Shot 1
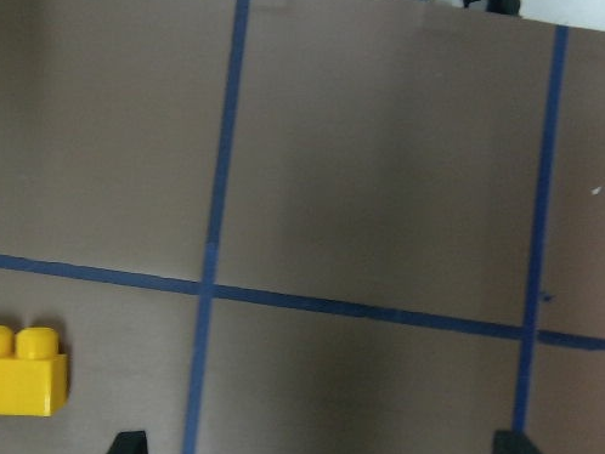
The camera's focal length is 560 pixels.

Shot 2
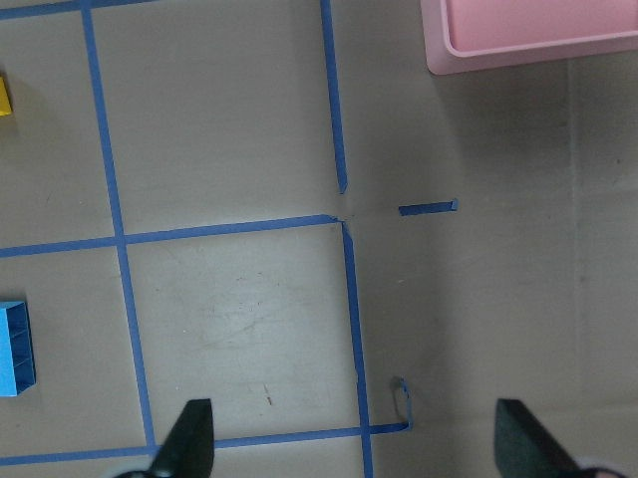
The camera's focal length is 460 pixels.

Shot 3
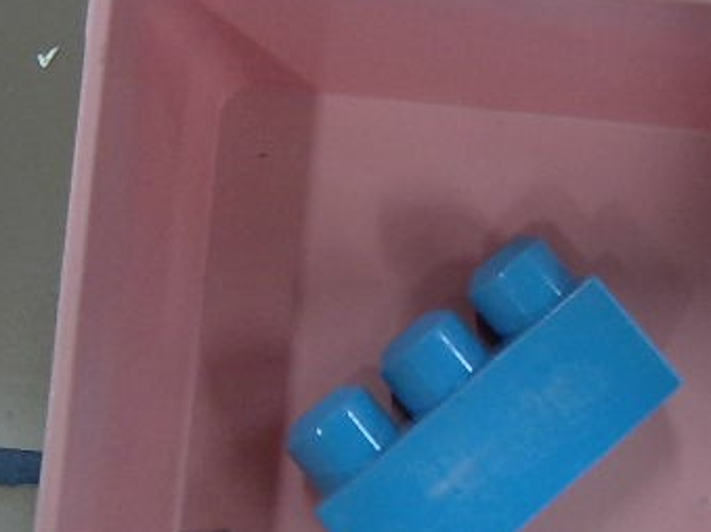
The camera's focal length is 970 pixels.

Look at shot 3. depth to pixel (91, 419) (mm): 199
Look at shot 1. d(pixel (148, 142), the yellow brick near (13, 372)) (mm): 184
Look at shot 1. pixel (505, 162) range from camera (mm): 426
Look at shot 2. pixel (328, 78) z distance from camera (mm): 470
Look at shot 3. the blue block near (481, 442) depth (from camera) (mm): 252
